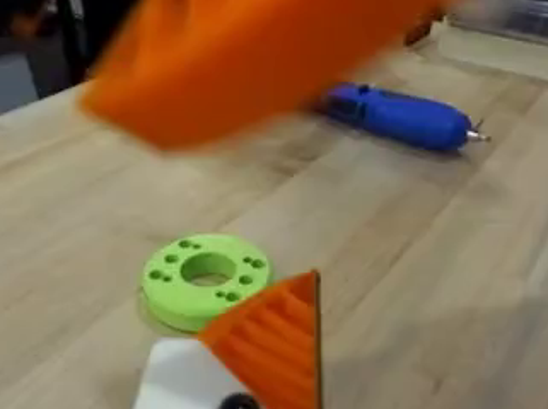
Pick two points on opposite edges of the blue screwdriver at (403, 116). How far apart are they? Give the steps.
True span ~ 4.5 cm
Edge pixels: (398, 140), (409, 96)
Apparent span = sqrt((409 - 398)**2 + (140 - 96)**2) = 45 px
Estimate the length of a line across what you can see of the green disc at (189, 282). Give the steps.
True span ~ 8.8 cm
Edge pixels: (148, 310), (250, 243)
Apparent span = sqrt((250 - 148)**2 + (310 - 243)**2) = 122 px
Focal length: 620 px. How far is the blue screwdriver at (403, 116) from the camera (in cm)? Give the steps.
Distance from the camera = focal length * true span / apparent span = 620 * 4.5 / 45 = 62.0 cm
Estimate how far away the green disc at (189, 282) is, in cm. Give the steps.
Distance from the camera = focal length * true span / apparent span = 620 * 8.8 / 122 = 44.7 cm
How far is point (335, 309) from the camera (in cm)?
43.6
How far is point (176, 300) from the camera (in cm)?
40.3
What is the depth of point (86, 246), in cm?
48.0
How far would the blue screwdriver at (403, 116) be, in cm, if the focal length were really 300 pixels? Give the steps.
Distance from the camera = focal length * true span / apparent span = 300 * 4.5 / 45 = 30.0 cm
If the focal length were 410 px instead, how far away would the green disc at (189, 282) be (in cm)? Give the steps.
Distance from the camera = focal length * true span / apparent span = 410 * 8.8 / 122 = 29.6 cm
